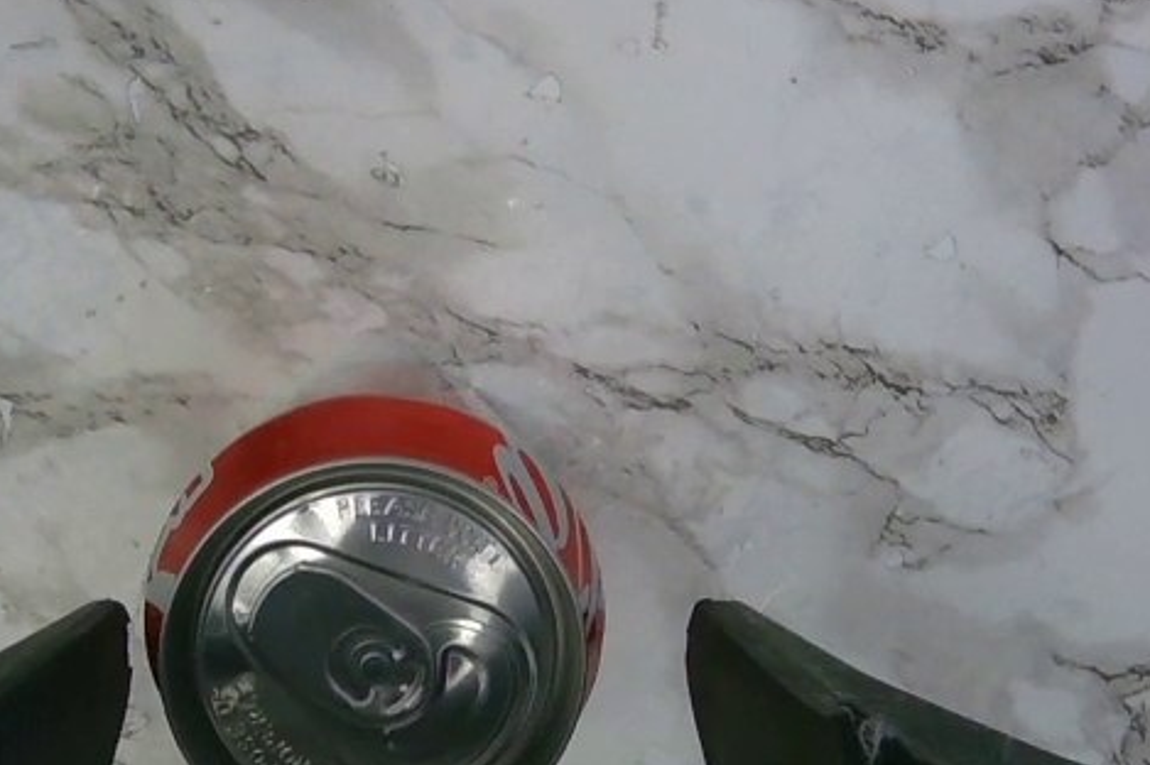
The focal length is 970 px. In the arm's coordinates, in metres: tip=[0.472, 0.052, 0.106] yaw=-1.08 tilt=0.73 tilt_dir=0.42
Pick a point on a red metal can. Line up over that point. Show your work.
Red metal can: at (371, 670)
Where the gripper would land: (409, 618)
Offset right in the picture: about -0.006 m
Offset up in the picture: about 0.002 m
Picture right, in the arm's axes = (cos(yaw), sin(yaw)) = (cos(-1.08), sin(-1.08)) = (0.471, -0.882)
Picture up, in the arm's axes = (-sin(yaw), cos(yaw)) = (0.882, 0.471)
Move = offset right * picture right + offset up * picture up = -0.006 * (0.471, -0.882) + 0.002 * (0.882, 0.471) = (-0.001, 0.006) m
Target = tip + move = (0.472, 0.052) + (-0.001, 0.006) = (0.471, 0.058) m
Distance to move = sqrt((-0.001)^2 + 0.006^2) = 0.006 m
Lined up already (within 0.02 m)? 0.006 < 0.02, so yes
